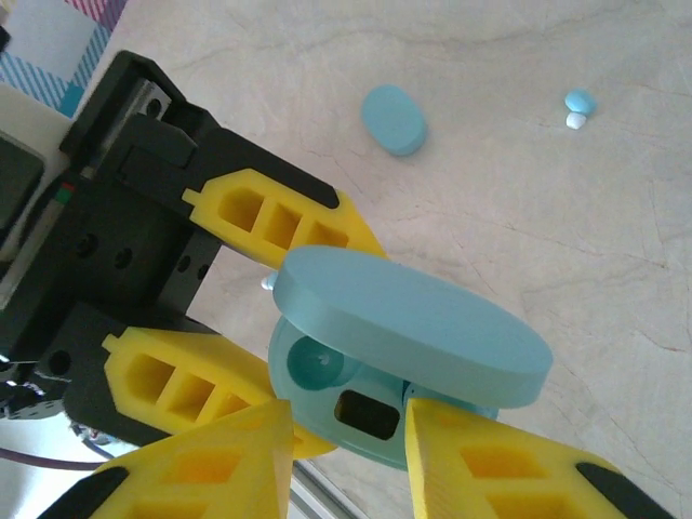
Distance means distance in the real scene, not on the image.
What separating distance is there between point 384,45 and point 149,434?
36.2 cm

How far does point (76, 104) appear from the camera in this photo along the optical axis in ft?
1.939

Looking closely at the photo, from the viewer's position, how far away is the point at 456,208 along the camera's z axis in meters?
0.336

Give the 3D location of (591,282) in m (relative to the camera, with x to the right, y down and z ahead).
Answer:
(0.175, 0.015, 0.293)

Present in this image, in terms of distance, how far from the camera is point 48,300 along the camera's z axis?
116mm

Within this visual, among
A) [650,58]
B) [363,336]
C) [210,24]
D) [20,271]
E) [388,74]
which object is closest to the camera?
[363,336]

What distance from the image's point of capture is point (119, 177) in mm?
121

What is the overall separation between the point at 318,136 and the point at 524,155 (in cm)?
17.9

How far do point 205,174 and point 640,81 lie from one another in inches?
12.46

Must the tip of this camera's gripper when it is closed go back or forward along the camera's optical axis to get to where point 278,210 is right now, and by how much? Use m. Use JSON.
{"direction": "forward", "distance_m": 0.031}

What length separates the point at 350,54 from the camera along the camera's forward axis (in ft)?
1.269

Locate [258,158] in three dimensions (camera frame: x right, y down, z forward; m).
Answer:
(-0.024, -0.030, 0.124)

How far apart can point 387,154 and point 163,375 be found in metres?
0.284

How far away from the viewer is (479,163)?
13.06 inches

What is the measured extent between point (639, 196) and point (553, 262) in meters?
0.070

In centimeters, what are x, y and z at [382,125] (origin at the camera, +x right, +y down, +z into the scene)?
(3.3, -10.8, 34.1)

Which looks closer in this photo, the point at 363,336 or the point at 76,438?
the point at 363,336

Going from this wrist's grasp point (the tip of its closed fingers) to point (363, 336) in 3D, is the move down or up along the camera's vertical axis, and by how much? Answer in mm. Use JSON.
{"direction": "up", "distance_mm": 22}

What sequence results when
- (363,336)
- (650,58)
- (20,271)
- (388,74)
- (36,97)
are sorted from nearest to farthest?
(363,336)
(20,271)
(650,58)
(388,74)
(36,97)

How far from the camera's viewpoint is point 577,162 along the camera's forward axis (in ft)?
0.997

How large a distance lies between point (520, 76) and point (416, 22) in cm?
10.4

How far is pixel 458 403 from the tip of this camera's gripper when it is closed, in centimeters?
2.4

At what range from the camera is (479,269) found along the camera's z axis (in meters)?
0.325

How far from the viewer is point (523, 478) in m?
0.064

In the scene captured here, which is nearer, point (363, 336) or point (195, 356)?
point (363, 336)

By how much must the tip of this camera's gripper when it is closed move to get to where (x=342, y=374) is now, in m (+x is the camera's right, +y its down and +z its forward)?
(-0.001, -0.007, 0.010)
